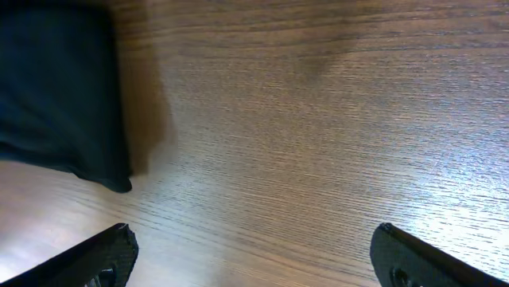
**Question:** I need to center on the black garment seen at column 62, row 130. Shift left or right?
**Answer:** left

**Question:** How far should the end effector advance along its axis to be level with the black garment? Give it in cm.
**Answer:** 14.4

